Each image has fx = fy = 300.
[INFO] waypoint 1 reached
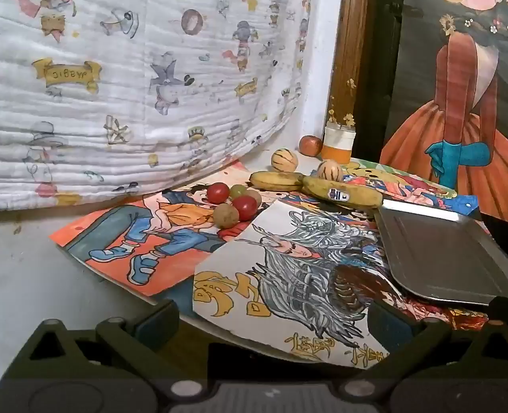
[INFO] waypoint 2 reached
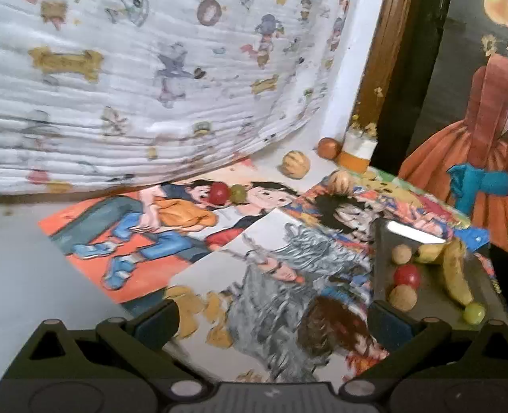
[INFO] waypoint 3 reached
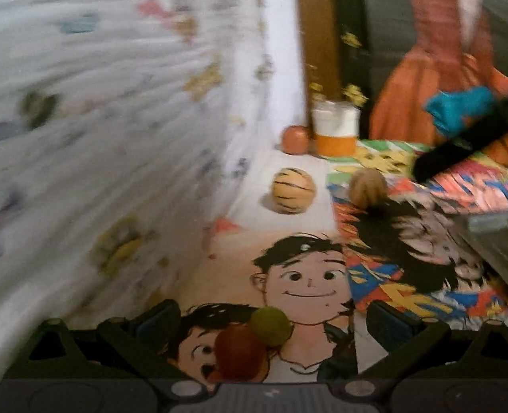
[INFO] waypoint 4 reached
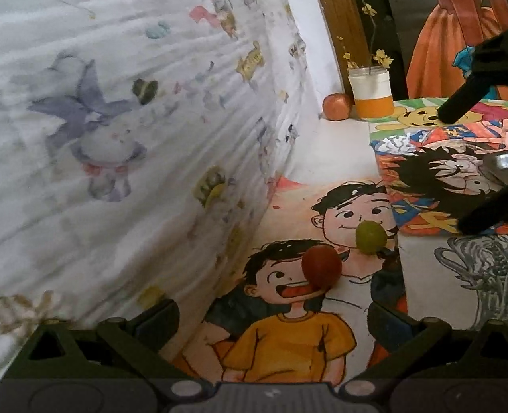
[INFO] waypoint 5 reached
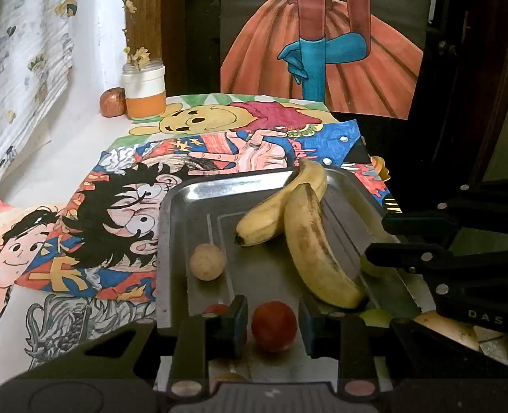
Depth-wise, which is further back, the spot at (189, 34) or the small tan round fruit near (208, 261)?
the spot at (189, 34)
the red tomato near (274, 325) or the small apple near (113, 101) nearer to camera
the red tomato
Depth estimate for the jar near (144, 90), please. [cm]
48.1 cm
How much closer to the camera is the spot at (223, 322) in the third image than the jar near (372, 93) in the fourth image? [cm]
31.0 cm
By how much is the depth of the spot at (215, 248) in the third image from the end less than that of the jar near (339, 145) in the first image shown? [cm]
46.0 cm
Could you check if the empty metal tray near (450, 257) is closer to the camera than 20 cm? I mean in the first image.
no
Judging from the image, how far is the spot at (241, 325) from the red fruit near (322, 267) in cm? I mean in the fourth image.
6.8 cm
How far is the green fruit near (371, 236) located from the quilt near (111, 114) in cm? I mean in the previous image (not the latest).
19.0 cm
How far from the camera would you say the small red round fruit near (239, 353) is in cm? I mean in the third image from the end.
14.8 cm
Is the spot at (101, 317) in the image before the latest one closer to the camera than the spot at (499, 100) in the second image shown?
yes
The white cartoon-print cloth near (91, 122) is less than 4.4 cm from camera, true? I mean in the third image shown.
no
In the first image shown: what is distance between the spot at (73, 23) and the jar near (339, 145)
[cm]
65.8 cm
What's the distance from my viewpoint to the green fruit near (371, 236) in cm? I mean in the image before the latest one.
21.1 cm
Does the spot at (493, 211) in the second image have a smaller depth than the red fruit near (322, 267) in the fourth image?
no
